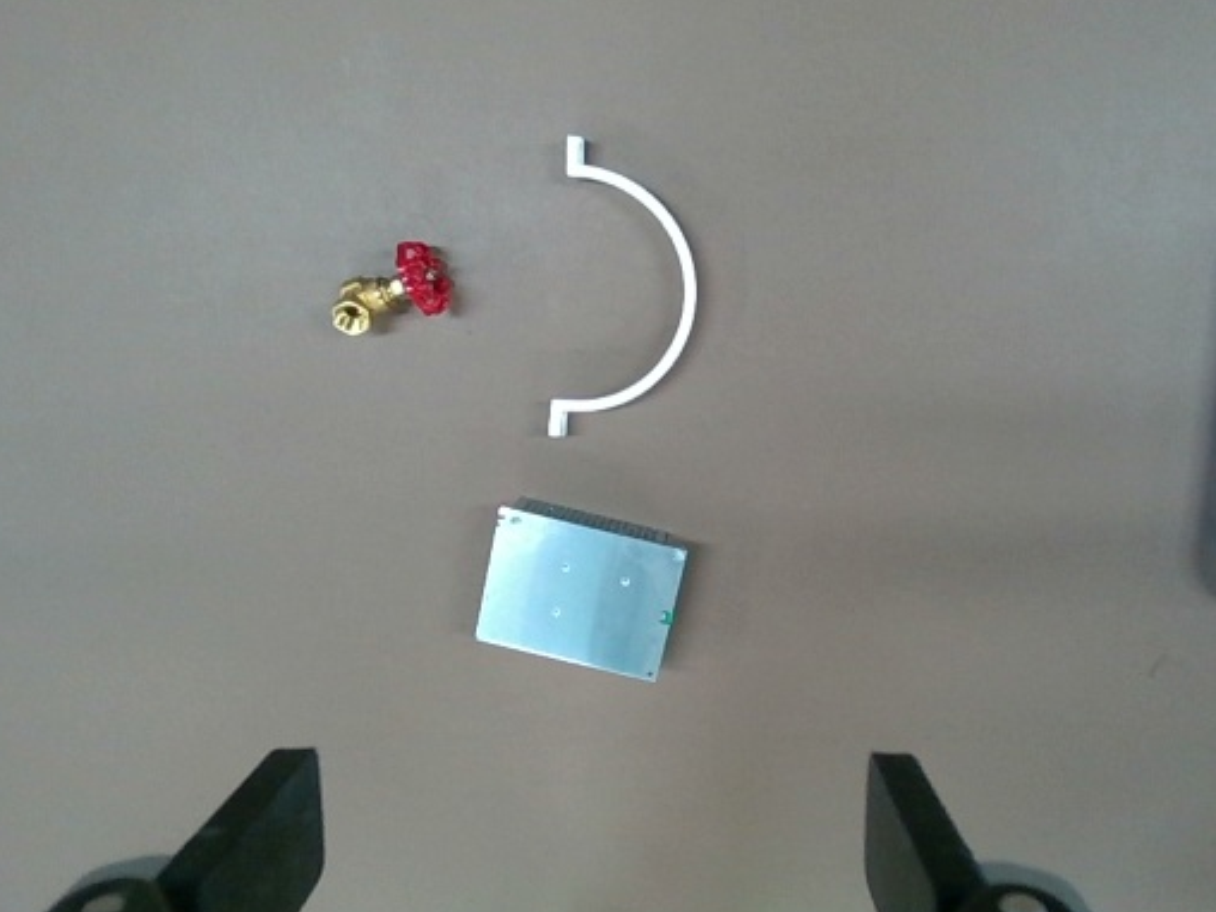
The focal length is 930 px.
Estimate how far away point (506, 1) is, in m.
0.605
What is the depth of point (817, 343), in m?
0.632
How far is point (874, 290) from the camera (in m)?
0.623
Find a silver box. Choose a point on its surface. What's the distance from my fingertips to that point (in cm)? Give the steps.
Where the fingertips would meet: pixel (593, 803), depth ~ 16.4 cm
Silver box: pixel (582, 587), depth ~ 63.5 cm
Forward = object depth - fingertip depth = 63.5 - 16.4 = 47.1 cm
Right of the fingertips ~ -3.7 cm
Down from the fingertips ~ 3.0 cm
Straight-line distance = sqrt(forward**2 + right**2 + down**2) = sqrt(47.1**2 + (-3.7)**2 + 3.0**2) = 47.3 cm
